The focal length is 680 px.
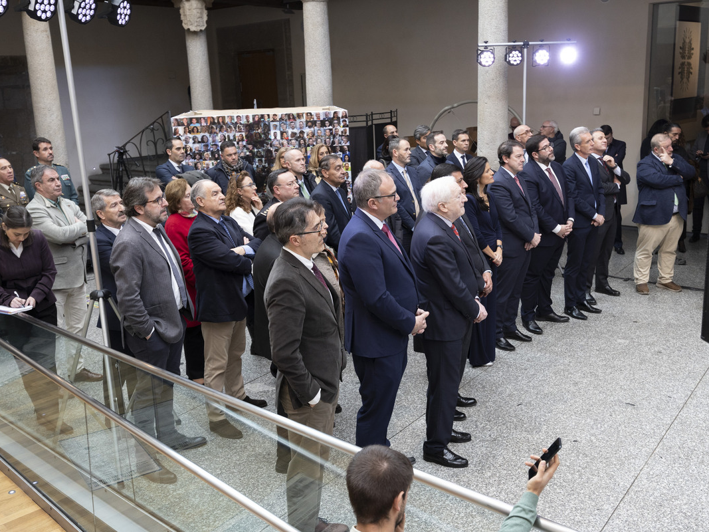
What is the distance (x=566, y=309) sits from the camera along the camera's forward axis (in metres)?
6.52

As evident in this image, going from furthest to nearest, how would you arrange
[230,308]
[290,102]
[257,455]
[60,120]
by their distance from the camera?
[290,102], [60,120], [230,308], [257,455]

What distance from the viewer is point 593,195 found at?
648cm

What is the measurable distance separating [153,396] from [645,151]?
8.93 meters

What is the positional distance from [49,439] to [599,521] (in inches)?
119

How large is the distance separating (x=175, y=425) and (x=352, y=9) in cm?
1235

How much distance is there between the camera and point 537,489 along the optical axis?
6.06 ft

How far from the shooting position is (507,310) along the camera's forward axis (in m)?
5.94

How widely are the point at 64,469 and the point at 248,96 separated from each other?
13645 mm

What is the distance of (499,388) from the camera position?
5.00 m

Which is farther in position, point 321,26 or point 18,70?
point 18,70

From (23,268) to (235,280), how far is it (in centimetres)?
143

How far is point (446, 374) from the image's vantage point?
394 cm

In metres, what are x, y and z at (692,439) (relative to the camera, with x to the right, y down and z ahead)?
(2.06, 1.06, 4.11)

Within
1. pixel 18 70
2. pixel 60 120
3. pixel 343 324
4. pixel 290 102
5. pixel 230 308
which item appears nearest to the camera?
pixel 343 324

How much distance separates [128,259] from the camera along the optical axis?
3.71m

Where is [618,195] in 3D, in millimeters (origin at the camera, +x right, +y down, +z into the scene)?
(2725, -722, 6940)

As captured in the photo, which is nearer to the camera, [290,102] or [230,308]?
[230,308]

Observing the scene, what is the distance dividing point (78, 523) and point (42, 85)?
7.62 meters

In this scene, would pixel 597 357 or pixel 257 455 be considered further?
pixel 597 357

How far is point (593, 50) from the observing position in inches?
419

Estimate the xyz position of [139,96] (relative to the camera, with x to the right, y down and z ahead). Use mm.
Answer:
(-4794, -3778, 15216)

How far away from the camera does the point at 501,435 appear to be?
429 centimetres
